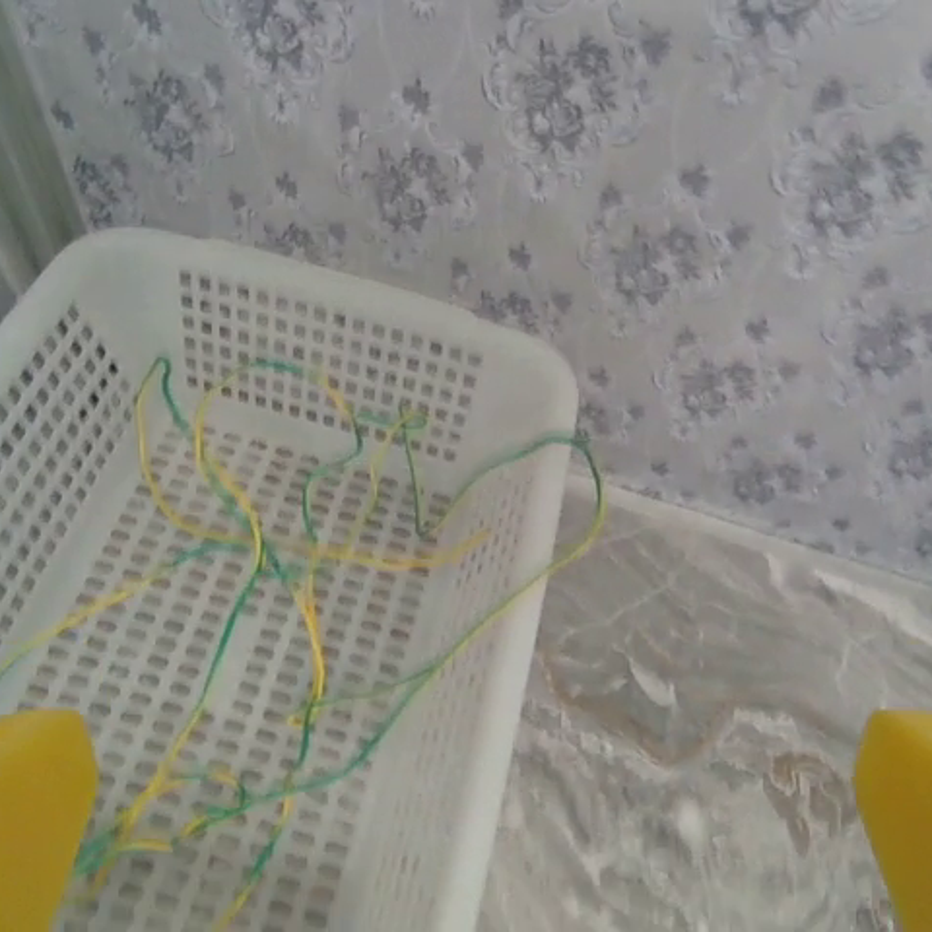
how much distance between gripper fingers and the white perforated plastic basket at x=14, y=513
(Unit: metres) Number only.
0.356
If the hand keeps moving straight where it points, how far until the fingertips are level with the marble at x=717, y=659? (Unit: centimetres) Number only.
27.0
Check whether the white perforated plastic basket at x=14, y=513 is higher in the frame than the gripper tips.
yes
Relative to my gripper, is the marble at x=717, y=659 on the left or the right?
right
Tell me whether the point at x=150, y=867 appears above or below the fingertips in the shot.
below
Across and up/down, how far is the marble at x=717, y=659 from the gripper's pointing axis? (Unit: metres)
0.138 to the right and 0.208 down
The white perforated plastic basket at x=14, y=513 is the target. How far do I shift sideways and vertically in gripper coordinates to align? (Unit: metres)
0.224 to the left and 0.109 down
